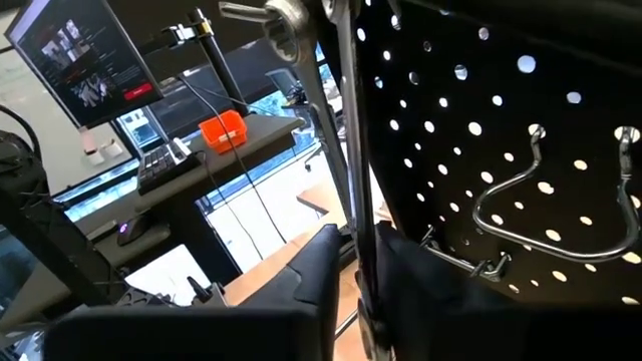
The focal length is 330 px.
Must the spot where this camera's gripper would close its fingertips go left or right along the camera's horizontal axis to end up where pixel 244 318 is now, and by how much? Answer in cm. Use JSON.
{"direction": "left", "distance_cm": 1.9}

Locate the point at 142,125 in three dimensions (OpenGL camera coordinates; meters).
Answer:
(-1.577, 0.473, -2.758)

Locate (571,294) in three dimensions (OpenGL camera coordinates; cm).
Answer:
(11.3, -5.3, -14.9)

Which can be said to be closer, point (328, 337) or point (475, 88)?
point (328, 337)

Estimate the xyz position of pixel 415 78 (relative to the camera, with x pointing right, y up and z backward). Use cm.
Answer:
(4.1, 4.8, -15.2)

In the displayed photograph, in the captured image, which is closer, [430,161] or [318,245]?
[318,245]

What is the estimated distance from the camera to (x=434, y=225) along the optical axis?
204 mm

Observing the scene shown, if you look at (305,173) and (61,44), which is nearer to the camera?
(61,44)

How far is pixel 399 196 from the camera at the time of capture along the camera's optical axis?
20.3 centimetres

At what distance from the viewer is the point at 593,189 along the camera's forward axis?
0.370 feet

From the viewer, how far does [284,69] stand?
286.5 cm

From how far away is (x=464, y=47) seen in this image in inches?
4.78

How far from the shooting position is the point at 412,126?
6.64 inches

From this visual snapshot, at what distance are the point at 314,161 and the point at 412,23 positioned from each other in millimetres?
3105

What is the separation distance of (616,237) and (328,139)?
110 mm

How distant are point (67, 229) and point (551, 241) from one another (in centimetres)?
45.4

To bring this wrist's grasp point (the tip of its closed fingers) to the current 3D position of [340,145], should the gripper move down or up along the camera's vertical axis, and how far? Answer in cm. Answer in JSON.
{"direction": "up", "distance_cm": 3.2}

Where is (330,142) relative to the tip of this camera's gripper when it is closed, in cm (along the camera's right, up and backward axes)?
(-0.9, 3.2, -1.0)

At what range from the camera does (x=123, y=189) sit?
2303mm

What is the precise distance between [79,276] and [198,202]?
42.2 cm

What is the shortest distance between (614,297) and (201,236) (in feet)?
2.668

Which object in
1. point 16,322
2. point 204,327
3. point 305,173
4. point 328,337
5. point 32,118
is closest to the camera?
point 204,327

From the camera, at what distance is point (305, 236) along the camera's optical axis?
70.6 cm

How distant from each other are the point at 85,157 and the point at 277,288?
2.627m

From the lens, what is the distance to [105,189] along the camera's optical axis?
7.354 feet

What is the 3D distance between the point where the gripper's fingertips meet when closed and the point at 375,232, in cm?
1.0

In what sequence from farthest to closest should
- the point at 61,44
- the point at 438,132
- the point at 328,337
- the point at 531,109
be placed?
the point at 61,44 → the point at 438,132 → the point at 531,109 → the point at 328,337
